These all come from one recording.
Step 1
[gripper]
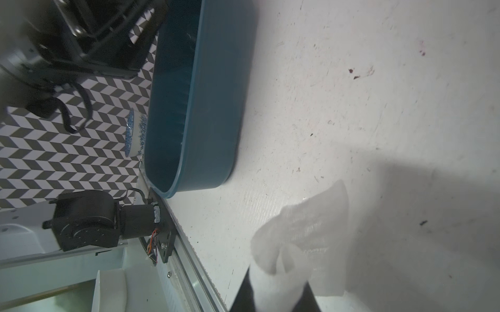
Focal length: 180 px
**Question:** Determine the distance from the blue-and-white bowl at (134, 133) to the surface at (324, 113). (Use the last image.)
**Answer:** 0.435 metres

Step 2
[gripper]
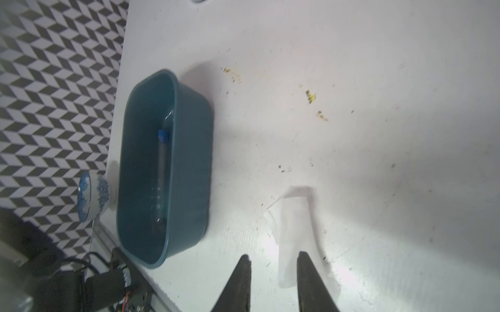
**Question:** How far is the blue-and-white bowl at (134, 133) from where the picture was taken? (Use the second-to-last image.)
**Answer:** 0.425 metres

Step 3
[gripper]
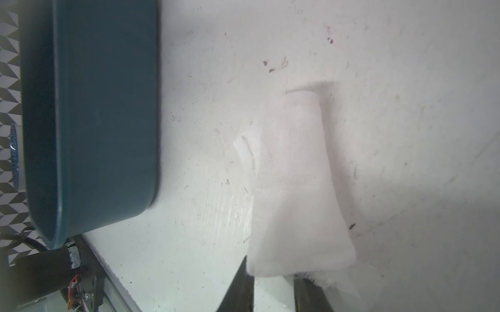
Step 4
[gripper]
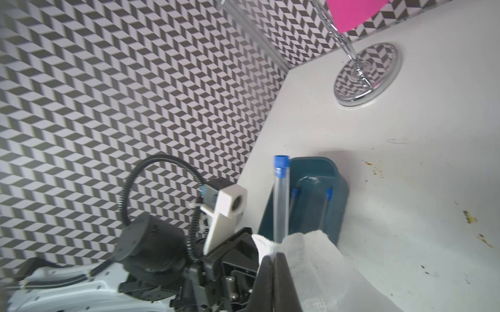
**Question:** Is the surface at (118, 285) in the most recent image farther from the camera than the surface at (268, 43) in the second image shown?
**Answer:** yes

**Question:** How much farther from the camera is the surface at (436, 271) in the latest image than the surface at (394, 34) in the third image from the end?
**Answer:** 0.048 metres

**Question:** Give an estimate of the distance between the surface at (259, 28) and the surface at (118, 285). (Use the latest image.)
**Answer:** 0.798 metres

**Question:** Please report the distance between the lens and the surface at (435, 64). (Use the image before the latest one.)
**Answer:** 0.063 metres

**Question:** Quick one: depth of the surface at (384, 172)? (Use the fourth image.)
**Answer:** 0.284 metres

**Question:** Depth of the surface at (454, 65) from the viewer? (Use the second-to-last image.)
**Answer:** 0.060 metres

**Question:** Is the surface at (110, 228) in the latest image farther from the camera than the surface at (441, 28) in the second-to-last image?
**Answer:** yes

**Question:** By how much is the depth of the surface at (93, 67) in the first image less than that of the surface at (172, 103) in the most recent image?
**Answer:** 0.424 metres

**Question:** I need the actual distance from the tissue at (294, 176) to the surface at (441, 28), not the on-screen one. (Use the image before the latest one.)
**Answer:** 0.076 metres

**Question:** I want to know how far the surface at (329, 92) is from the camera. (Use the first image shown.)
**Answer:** 0.128 metres

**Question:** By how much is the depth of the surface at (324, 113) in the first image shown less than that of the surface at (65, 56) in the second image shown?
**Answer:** 0.372 metres

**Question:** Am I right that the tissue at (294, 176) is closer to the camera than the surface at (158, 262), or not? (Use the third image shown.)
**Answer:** yes

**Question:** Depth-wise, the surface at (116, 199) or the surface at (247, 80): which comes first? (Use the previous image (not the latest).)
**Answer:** the surface at (247, 80)

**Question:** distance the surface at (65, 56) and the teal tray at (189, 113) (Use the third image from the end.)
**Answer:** 0.516 metres

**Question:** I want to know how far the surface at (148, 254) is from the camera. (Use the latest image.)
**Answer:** 0.221 metres

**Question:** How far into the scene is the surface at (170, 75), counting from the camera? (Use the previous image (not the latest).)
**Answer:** 0.164 metres

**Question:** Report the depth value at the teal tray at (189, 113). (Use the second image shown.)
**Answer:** 0.233 metres

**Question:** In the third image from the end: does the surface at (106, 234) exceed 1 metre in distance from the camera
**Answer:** no

